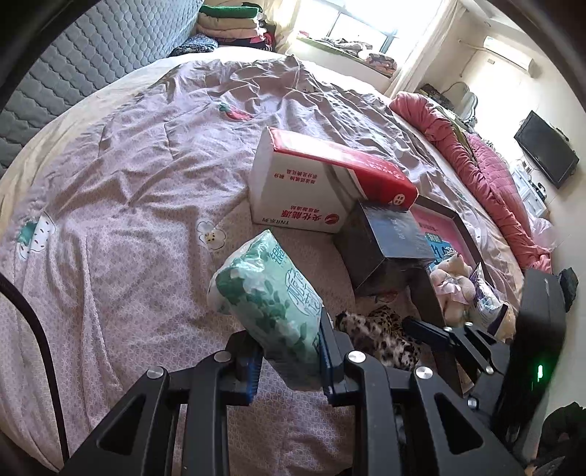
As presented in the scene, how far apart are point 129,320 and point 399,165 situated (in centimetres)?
52.3

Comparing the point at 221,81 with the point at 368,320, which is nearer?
the point at 368,320

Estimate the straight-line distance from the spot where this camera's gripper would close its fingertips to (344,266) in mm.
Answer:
113

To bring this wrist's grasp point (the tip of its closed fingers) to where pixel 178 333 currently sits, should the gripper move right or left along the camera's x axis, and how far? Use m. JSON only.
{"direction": "left", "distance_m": 0.076}

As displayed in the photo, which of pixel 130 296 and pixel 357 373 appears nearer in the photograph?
pixel 357 373

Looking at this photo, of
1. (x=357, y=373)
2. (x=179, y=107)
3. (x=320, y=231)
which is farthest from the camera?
(x=179, y=107)

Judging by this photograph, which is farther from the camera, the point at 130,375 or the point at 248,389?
the point at 130,375

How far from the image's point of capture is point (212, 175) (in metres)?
0.233

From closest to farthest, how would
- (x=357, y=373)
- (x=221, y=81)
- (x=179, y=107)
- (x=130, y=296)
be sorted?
(x=357, y=373)
(x=130, y=296)
(x=179, y=107)
(x=221, y=81)

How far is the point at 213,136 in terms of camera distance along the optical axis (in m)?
0.284

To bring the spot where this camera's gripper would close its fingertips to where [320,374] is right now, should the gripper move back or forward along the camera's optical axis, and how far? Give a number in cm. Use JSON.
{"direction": "back", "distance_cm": 3.8}

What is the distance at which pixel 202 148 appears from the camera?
10.09 inches

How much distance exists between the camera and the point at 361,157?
0.219m

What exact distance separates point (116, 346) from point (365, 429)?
0.155 meters

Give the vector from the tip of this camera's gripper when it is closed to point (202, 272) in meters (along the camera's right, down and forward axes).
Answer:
(-0.068, -0.022, 0.034)

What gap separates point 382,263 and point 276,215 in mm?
109

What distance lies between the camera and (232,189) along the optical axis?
0.234 m

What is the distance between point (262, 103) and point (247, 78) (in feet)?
0.372

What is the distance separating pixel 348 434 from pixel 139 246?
0.735 feet

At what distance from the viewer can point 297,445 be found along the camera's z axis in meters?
0.116

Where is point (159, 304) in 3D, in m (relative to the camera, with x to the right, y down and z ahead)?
(-0.093, 0.034, 0.139)

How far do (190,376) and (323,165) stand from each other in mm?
181

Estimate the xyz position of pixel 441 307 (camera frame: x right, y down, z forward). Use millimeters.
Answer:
(169, 58, 207)

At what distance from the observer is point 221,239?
19.1 cm

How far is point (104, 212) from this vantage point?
164 mm

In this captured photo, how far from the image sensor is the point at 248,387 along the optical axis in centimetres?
6.8

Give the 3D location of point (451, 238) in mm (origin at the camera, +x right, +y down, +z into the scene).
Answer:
(305, -33, 349)
